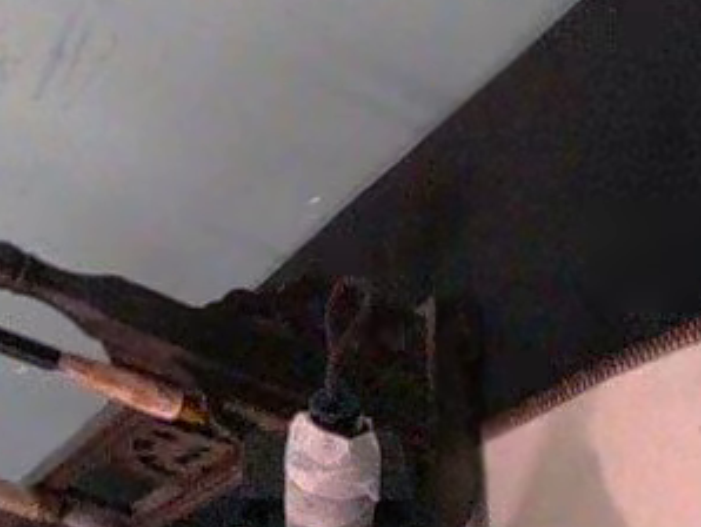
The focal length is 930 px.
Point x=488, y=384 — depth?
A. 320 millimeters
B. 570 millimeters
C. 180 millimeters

A

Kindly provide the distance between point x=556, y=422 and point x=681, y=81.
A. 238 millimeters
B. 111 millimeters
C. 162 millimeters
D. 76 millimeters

B

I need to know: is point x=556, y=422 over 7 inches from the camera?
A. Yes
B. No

A

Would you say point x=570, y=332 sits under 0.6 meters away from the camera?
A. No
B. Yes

B

